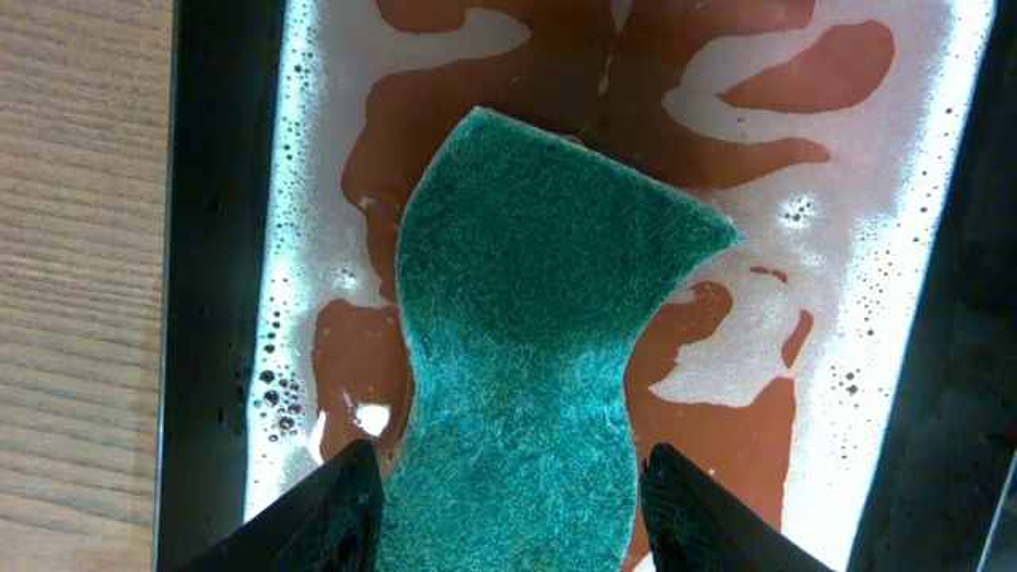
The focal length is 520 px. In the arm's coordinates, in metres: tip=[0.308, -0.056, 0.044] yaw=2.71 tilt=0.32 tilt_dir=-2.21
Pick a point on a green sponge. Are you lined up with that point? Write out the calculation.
Green sponge: at (541, 286)
Going straight down, the gripper lands at: (501, 419)
Gap right in the image ≈ 0.008 m
Gap up in the image ≈ 0.030 m
Image right, in the arm's axes = (cos(yaw), sin(yaw)) = (cos(2.71), sin(2.71)) = (-0.908, 0.418)
Image up, in the arm's axes = (-sin(yaw), cos(yaw)) = (-0.418, -0.908)
Move = gap right × image right + gap up × image up = 0.008 × (-0.908, 0.418) + 0.030 × (-0.418, -0.908) = (-0.020, -0.024) m
Goal = tip + move = (0.308, -0.056) + (-0.020, -0.024) = (0.288, -0.080) m
Distance to move = √((-0.020)² + (-0.024)²) = 0.031 m
Lined up (within 0.02 m)? 0.031 ≥ 0.02, so no
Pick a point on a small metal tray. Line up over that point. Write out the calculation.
Small metal tray: at (223, 239)
Going straight down, the gripper lands at: (501, 419)
Gap right in the image ≈ -0.061 m
Gap up in the image ≈ 0.040 m
Image right, in the arm's axes = (cos(yaw), sin(yaw)) = (cos(2.71), sin(2.71)) = (-0.908, 0.418)
Image up, in the arm's axes = (-sin(yaw), cos(yaw)) = (-0.418, -0.908)
Move = gap right × image right + gap up × image up = -0.061 × (-0.908, 0.418) + 0.040 × (-0.418, -0.908) = (0.039, -0.062) m
Goal = tip + move = (0.308, -0.056) + (0.039, -0.062) = (0.347, -0.118) m
Distance to move = √(0.039² + (-0.062)²) = 0.073 m
Already lined up (within 0.02 m)? 0.073 ≥ 0.02, so no
